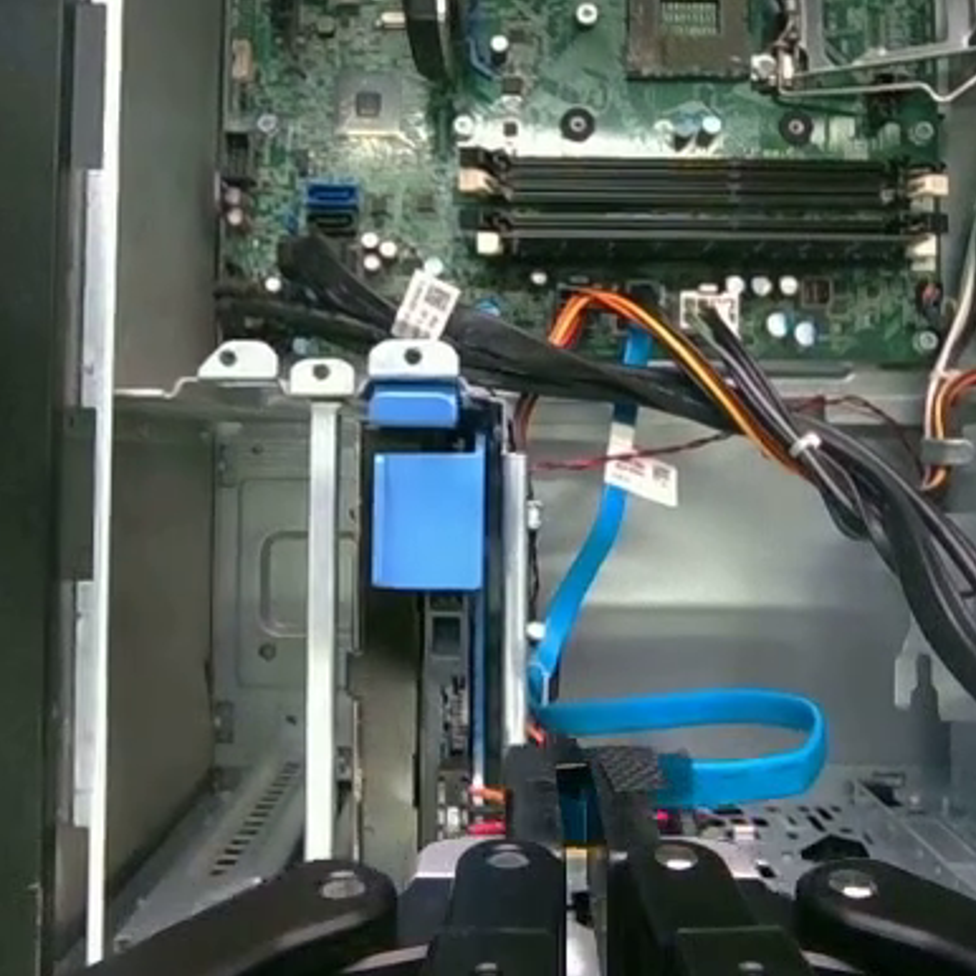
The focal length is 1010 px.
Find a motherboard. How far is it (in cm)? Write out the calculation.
Location: (562, 39)
Opposite edges: (229, 57), (929, 76)
Size in the image = sqrt((929 - 229)^2 + (76 - 57)^2) = 700 px
Physical size: about 23.6 cm
Distance from the camera = focal length * physical size / size in the image = 1010 * 23.6 / 700 = 34.1 cm
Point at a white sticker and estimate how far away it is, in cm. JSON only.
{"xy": [428, 304], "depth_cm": 26.7}
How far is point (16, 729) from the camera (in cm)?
17.6
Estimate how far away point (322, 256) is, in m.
0.287
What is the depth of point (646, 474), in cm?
29.5
